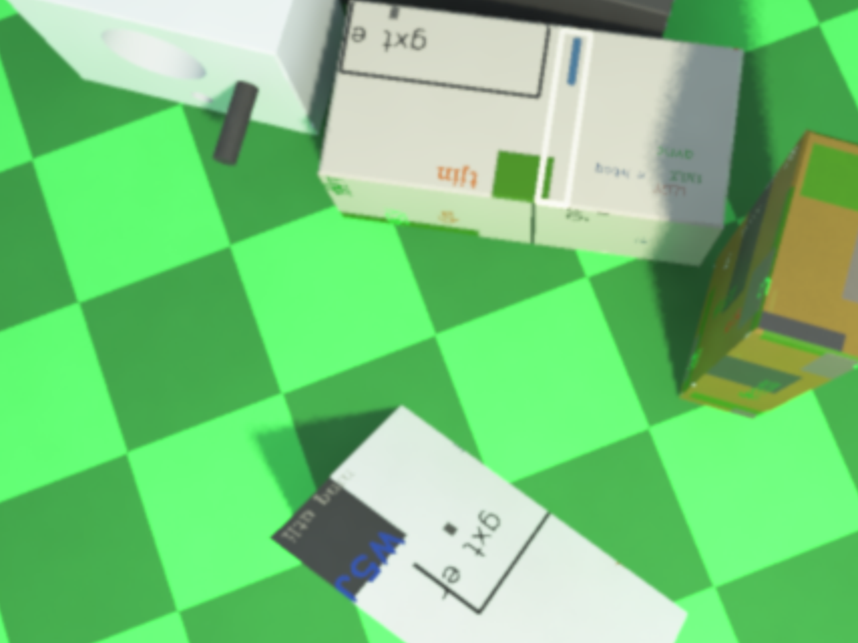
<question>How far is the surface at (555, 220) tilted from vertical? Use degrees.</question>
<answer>approximately 0°</answer>
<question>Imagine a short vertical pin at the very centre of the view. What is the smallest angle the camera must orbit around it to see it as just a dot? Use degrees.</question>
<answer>approximately 12°</answer>
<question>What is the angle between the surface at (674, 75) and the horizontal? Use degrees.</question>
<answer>approximately 0°</answer>
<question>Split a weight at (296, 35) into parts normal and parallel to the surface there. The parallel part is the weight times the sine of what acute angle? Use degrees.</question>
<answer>approximately 90°</answer>
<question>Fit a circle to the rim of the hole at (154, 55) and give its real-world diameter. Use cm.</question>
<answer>approximately 2.9 cm</answer>
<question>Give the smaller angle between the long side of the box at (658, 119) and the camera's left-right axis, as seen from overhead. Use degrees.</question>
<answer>approximately 9°</answer>
